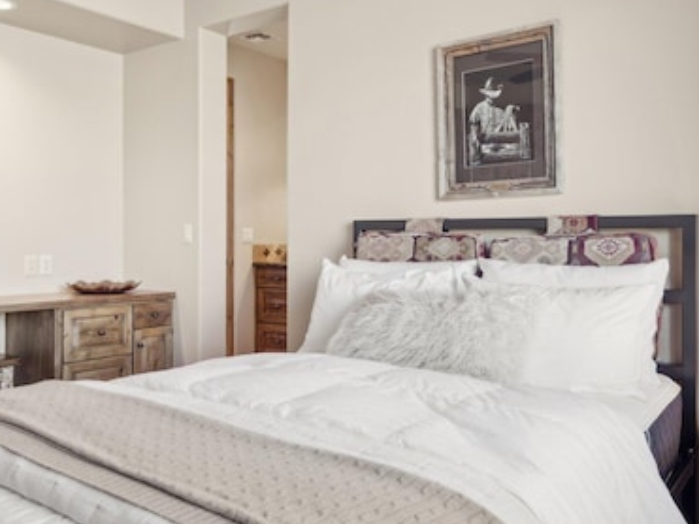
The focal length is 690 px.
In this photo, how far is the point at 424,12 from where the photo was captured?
3250 mm

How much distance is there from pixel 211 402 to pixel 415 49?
2.06 meters

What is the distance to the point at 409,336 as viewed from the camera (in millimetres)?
2408

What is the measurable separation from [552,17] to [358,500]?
2.35 metres

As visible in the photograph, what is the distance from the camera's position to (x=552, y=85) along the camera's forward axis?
2.85 m

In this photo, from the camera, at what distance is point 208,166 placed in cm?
424

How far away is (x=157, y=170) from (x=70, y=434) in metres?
3.07

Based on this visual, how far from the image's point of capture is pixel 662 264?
7.98ft

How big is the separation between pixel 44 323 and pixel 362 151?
6.49ft

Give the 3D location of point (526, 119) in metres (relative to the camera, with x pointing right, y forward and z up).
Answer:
(0.77, 2.95, 0.62)

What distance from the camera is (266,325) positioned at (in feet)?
17.3

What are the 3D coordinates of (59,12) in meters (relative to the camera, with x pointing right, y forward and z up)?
(-1.62, 3.86, 1.40)

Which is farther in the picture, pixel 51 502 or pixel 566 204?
pixel 566 204

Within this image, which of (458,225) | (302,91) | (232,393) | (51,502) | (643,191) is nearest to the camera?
(51,502)

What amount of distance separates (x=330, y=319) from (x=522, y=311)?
917 mm

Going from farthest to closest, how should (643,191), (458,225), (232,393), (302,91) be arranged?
(302,91), (458,225), (643,191), (232,393)

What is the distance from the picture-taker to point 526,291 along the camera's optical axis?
93.4 inches

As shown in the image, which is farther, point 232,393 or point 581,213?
point 581,213

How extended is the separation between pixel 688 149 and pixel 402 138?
1310mm

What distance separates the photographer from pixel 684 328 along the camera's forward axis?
253 cm

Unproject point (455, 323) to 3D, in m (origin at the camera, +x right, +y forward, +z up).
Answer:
(0.36, 2.35, -0.21)

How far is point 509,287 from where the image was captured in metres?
2.44
